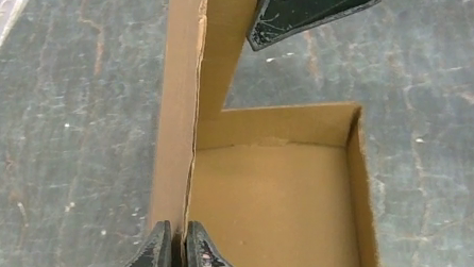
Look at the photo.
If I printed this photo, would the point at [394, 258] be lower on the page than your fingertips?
Yes.
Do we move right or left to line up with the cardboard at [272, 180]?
Right.
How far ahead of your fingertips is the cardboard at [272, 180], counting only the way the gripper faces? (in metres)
Approximately 0.184 metres.
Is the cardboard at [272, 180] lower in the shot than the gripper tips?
No.
